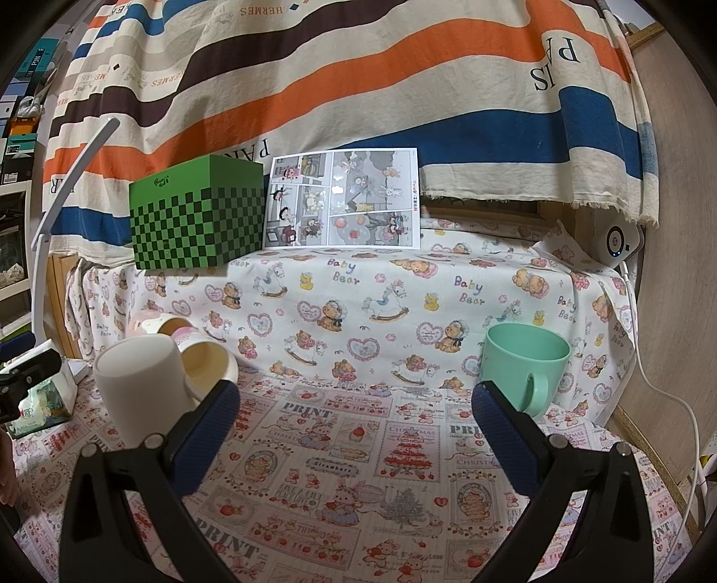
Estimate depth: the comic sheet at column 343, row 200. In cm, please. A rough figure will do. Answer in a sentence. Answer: Its depth is about 37 cm.
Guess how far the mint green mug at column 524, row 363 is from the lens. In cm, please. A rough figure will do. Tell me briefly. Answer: Roughly 19 cm from the viewpoint.
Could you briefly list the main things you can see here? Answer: Mugs, checkered box, comic sheet, patterned cloth, striped curtain, gripper jaws
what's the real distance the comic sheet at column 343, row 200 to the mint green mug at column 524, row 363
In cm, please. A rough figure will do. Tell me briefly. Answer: Best guess: 31 cm.
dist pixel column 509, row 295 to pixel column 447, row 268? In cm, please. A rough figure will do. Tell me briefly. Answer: approx 7 cm
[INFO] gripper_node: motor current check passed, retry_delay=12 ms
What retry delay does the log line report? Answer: 12 ms
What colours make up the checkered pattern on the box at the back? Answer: Green and black
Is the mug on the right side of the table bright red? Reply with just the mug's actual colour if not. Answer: Green
